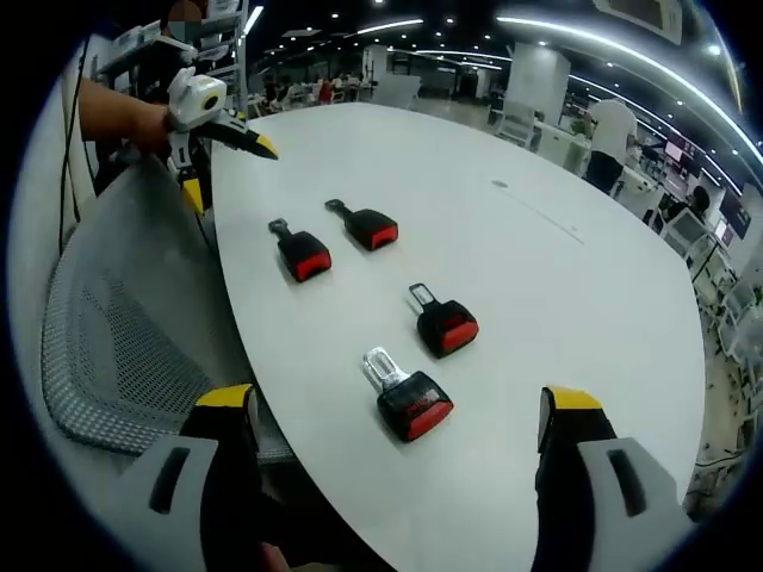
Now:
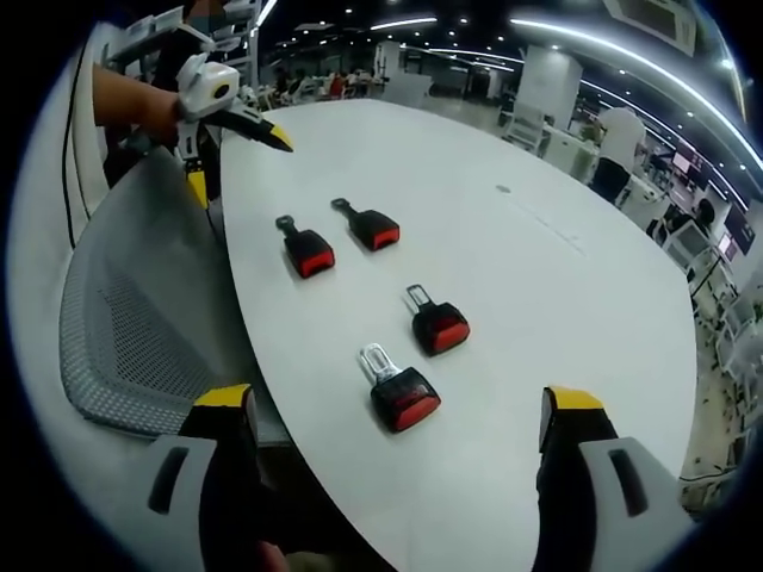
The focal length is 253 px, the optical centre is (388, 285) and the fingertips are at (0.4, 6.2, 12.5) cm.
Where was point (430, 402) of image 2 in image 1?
[442, 407]
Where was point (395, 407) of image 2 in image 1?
[404, 415]
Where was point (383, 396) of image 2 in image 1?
[391, 404]
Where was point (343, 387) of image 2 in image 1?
[347, 396]
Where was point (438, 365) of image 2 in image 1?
[448, 367]
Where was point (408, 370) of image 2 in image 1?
[416, 374]
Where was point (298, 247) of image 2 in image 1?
[293, 249]
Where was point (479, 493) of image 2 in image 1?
[493, 499]
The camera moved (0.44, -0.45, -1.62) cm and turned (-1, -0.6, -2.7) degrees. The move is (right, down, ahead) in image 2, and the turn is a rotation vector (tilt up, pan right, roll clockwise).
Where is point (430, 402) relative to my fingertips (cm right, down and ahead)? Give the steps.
Match in image 1: (442, 407)
Lens distortion: small
Corrected for the turn = (442, 407) rotated by (1, 0.6, 2.7) degrees = (439, 404)
Disparity in x = 439 − 430 = 9 px, too small to triangulate
Depth ≈ 21.2 cm
Right of the camera ≈ 3.8 cm
Down from the camera ≈ 10.7 cm
From the fingertips = (right, down, depth) − fingertips = (3.8, 10.7, 21.2) − (0.4, 6.2, 12.5) = (3.4, 4.5, 8.7) cm
Would closing now pinch that exact spot? no
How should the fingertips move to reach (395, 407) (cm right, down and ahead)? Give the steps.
Match in image 1: (404, 415)
Lens distortion: small
Corrected for the turn = (404, 415) rotated by (1, 0.6, 2.7) degrees = (401, 410)
Disparity in x = 401 − 395 = 6 px, too small to triangulate
Depth ≈ 20.2 cm
Right of the camera ≈ 0.5 cm
Down from the camera ≈ 10.6 cm
From the fingertips = (right, down, depth) − fingertips = (0.5, 10.6, 20.2) − (0.4, 6.2, 12.5) = (0.1, 4.4, 7.7) cm
Would closing now pinch that exact spot? no
